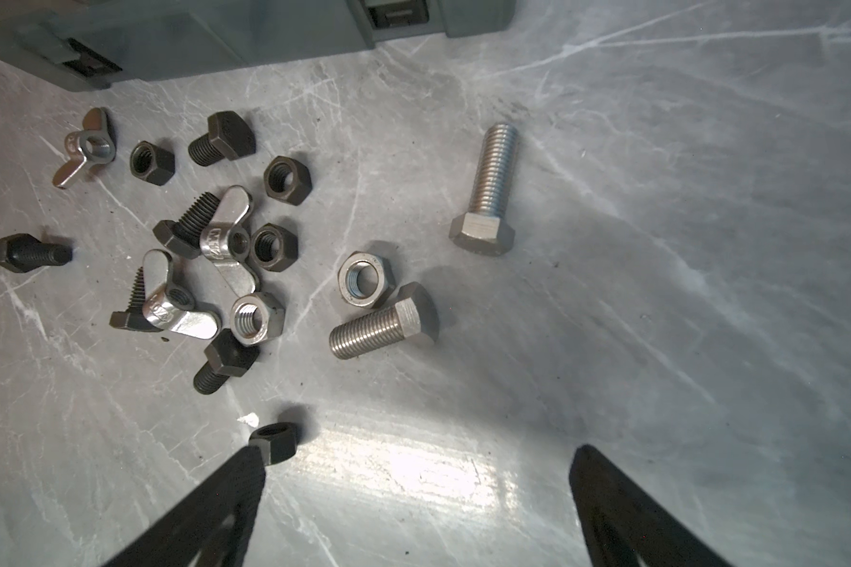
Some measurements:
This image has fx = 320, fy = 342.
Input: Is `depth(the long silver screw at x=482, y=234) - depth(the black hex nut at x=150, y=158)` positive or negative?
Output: negative
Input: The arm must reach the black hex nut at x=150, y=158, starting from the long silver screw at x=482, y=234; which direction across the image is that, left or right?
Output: left
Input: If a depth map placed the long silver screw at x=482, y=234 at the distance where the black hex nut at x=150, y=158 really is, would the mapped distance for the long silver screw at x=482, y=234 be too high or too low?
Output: too high
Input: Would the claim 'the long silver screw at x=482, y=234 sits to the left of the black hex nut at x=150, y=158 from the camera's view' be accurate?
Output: no
